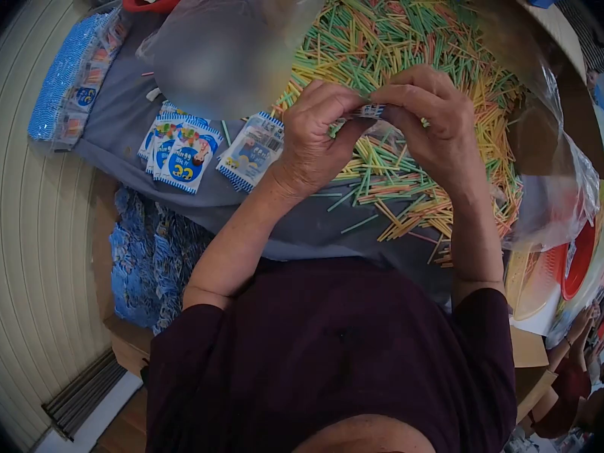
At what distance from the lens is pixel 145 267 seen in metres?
0.625

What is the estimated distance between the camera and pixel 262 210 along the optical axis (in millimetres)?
247

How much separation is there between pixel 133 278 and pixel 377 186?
0.779m

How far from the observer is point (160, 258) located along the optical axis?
535mm

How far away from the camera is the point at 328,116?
0.185 m

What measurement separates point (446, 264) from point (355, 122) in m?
0.297

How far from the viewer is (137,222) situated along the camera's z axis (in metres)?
0.595

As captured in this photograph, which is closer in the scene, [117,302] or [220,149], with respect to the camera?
[220,149]

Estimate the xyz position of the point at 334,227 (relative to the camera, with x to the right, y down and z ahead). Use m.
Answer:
(0.049, 0.002, 0.343)

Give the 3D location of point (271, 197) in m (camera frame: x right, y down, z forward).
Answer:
(-0.032, -0.030, 0.241)

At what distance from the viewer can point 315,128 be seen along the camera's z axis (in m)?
0.186

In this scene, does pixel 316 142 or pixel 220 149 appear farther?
pixel 220 149

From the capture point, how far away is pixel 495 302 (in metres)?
0.196

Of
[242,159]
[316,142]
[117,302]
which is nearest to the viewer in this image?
[316,142]

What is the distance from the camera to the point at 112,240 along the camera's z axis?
1.918 ft

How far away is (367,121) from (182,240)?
506 millimetres

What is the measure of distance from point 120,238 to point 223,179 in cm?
55.6

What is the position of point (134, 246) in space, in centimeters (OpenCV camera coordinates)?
(-54.8, 6.4, 61.7)

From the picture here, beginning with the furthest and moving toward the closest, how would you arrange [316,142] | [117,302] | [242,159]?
[117,302] → [242,159] → [316,142]

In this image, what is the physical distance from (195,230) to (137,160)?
23.7cm

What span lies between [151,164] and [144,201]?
372 millimetres

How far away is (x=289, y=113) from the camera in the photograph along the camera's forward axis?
197mm
